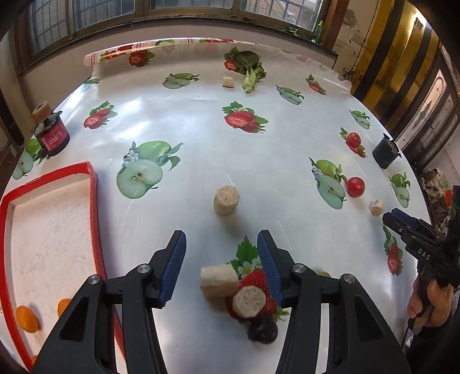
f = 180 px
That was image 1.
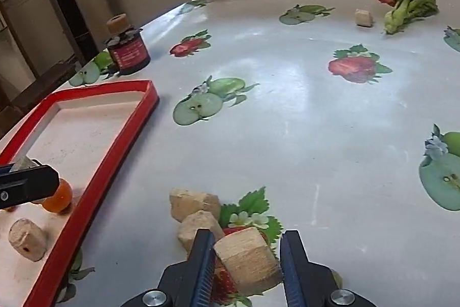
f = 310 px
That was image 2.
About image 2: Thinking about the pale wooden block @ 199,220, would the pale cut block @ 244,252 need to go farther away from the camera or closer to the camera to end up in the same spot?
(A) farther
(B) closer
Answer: A
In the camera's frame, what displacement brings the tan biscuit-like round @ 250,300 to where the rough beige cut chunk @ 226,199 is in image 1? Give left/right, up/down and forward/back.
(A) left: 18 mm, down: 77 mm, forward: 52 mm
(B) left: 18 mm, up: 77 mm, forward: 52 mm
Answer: B
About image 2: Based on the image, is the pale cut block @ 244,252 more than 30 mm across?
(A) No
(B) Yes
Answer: A
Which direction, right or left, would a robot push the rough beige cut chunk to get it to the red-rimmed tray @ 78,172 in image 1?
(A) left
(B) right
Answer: A
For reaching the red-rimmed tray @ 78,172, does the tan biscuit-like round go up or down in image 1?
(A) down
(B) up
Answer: B
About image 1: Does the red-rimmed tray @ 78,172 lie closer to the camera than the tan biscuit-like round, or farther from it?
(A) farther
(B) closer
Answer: A
